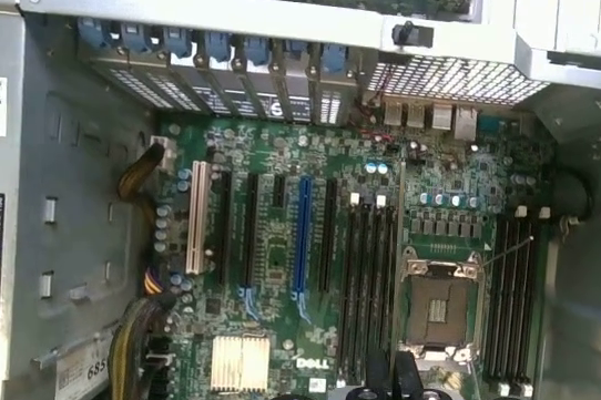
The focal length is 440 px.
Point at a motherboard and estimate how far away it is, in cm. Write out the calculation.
Position in the image: (314, 247)
Edges: (146, 279), (492, 279)
Span in the image = 492 − 146 = 346 px
Physical span ≈ 27.5 cm
Depth = focal length × physical span ÷ span in the image = 440 × 27.5 ÷ 346 = 35.0 cm
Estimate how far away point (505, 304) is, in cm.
37.0
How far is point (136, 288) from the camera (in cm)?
33.8
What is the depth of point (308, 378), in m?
0.36
